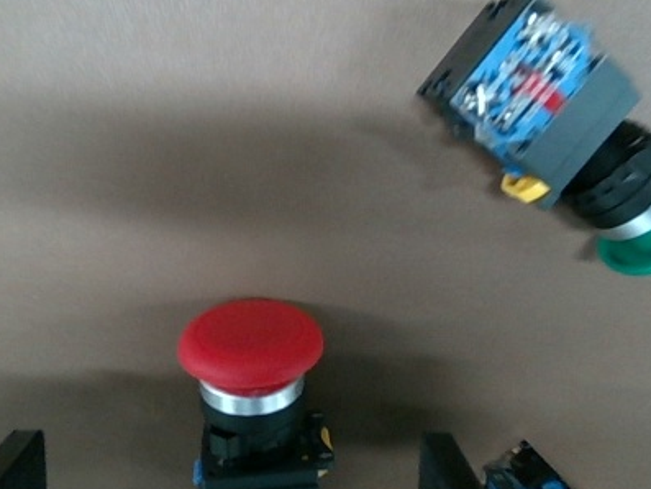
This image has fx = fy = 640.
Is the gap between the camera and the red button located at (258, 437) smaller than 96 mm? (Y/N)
N.
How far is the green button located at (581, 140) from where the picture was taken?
Around 162 mm.
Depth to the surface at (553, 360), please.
Around 215 mm.
